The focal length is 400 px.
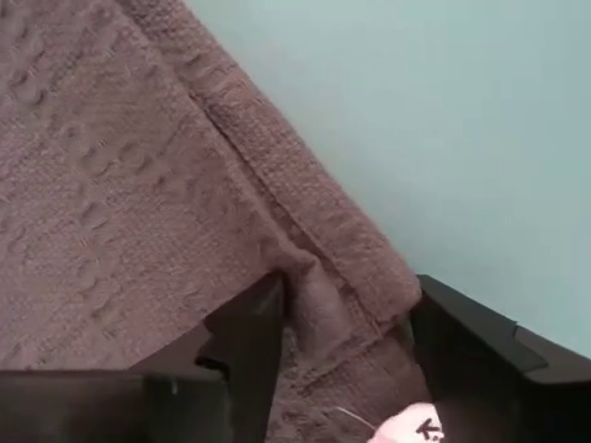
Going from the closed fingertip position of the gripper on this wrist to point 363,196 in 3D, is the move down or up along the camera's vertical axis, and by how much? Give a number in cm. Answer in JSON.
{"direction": "up", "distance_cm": 2.6}

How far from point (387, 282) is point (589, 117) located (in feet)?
0.253

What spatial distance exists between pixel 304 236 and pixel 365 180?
0.027m

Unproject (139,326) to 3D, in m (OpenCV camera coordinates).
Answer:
(-0.046, 0.031, 0.117)

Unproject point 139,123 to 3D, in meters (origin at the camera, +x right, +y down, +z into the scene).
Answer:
(-0.045, -0.028, 0.115)

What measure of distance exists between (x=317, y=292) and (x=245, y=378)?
0.040m

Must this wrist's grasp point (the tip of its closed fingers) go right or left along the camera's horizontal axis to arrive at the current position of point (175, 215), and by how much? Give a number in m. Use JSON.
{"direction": "left", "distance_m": 0.049}

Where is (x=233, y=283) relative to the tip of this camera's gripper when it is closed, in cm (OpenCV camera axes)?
(-3.2, -0.1, 0.5)

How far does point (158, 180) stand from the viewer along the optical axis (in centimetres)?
11.6

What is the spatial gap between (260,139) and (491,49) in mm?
75

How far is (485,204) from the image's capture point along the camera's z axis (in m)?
0.112

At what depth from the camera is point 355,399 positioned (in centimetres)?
10.6

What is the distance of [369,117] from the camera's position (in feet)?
0.387

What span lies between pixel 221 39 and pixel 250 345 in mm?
99

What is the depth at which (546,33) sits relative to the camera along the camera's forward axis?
0.113 meters

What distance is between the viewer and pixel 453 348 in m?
0.077

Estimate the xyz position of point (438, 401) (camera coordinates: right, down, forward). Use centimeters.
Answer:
(3.1, 3.9, 8.4)

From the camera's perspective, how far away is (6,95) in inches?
4.80

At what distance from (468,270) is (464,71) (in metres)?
0.059

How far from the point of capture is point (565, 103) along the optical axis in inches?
4.36

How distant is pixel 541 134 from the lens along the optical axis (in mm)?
111

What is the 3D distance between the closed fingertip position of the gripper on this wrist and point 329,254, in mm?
13
